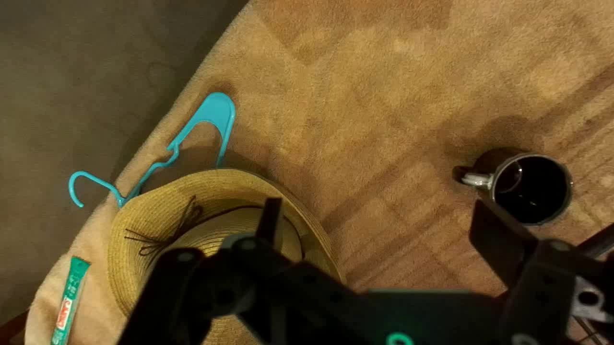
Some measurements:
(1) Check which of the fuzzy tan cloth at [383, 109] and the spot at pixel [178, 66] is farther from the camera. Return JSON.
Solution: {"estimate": "spot at pixel [178, 66]"}
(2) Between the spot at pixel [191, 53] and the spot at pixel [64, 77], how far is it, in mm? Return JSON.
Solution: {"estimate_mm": 485}
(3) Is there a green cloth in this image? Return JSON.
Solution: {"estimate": false}
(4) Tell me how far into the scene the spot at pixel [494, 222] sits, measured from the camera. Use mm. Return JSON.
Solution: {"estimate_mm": 140}
